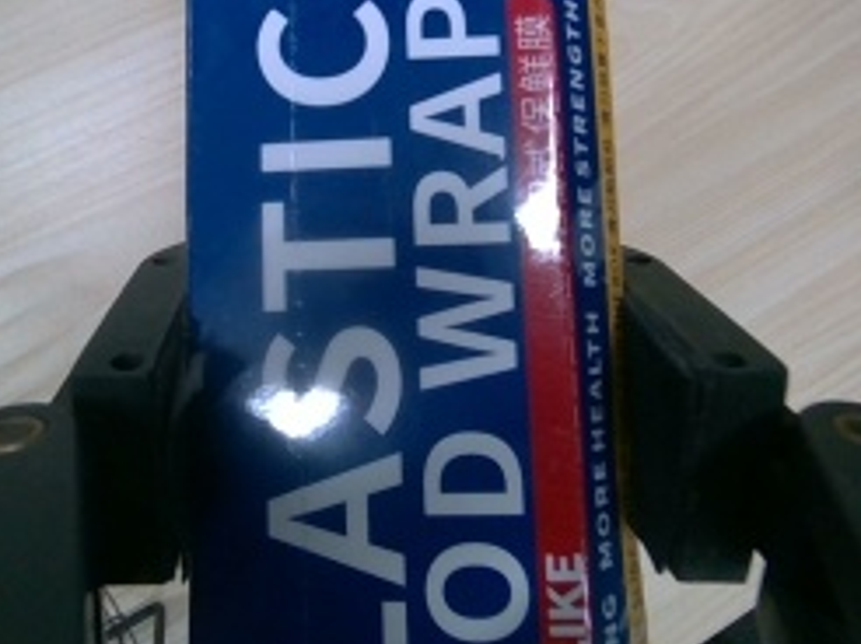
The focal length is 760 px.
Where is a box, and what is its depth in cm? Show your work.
Pixel: (407, 274)
Opposite edges: (190, 248), (614, 248)
Span in pixels = 614 - 190 = 424 px
Actual span ≈ 4.5 cm
Distance = focal length * actual span / span in pixels = 760 * 4.5 / 424 = 8.1 cm
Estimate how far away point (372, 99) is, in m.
0.081
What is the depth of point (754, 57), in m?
0.312
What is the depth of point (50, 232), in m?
0.264
